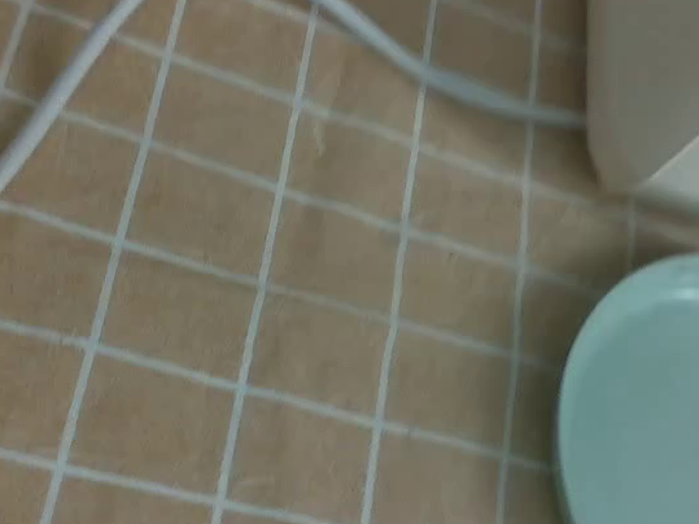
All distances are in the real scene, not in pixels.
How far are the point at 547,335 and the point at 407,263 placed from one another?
0.210 feet

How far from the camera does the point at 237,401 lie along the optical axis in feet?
1.249

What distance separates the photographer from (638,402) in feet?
1.481

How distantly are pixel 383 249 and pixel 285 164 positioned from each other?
0.156ft

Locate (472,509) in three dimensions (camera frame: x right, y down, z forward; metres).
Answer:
(0.043, 0.086, 0.401)

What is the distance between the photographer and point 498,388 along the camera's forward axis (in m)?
0.430

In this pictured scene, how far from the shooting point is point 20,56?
404mm

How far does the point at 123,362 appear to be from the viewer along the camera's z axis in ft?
1.210

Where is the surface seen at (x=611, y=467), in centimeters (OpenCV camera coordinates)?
(9.8, 7.7, 43.0)

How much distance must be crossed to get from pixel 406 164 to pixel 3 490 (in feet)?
0.666

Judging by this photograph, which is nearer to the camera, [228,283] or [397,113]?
[228,283]

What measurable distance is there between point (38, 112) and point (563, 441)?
0.209 m

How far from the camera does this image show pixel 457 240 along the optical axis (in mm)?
454

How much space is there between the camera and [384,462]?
0.395 meters

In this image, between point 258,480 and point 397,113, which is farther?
point 397,113

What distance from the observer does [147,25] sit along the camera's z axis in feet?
1.426

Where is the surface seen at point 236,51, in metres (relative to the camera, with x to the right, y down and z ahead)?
(-0.042, -0.079, 0.448)

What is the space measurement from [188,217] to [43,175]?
0.049m

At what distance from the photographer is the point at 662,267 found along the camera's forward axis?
1.499 ft

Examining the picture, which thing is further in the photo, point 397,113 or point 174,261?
point 397,113

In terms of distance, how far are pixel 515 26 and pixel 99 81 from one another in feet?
0.645
